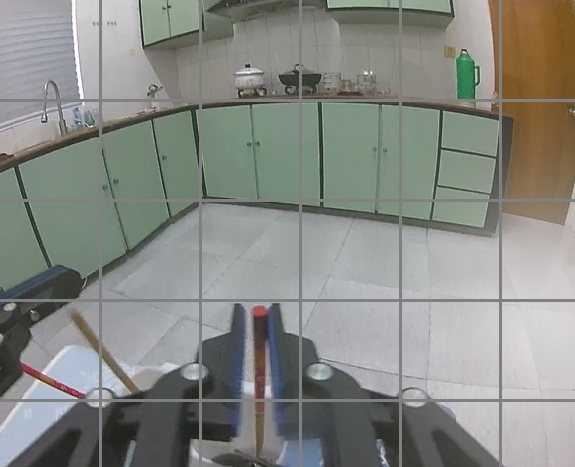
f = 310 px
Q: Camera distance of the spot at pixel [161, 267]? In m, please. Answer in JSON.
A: {"result_m": 1.56}
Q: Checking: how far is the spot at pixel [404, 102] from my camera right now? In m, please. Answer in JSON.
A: {"result_m": 1.55}
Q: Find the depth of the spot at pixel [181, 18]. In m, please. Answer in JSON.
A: {"result_m": 1.80}
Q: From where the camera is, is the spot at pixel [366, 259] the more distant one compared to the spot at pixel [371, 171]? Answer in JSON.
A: {"result": false}
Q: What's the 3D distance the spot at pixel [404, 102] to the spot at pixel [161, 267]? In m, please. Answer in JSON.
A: {"result_m": 1.65}
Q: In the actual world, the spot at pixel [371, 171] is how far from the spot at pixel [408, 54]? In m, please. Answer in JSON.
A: {"result_m": 0.99}
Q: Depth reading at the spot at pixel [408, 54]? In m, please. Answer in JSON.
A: {"result_m": 1.83}
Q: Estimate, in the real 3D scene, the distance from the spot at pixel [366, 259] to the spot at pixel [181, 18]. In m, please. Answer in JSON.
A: {"result_m": 2.14}
